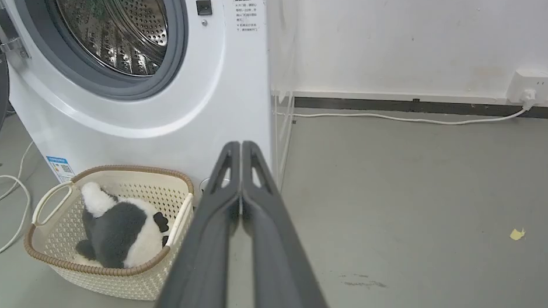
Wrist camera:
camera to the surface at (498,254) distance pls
roughly 63.8 centimeters
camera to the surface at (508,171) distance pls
roughly 81.4 centimeters
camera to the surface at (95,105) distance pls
roughly 55.6 centimeters
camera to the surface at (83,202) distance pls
roughly 61.5 centimeters
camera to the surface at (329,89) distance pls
roughly 103.1 centimeters
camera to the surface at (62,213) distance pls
roughly 56.6 centimeters
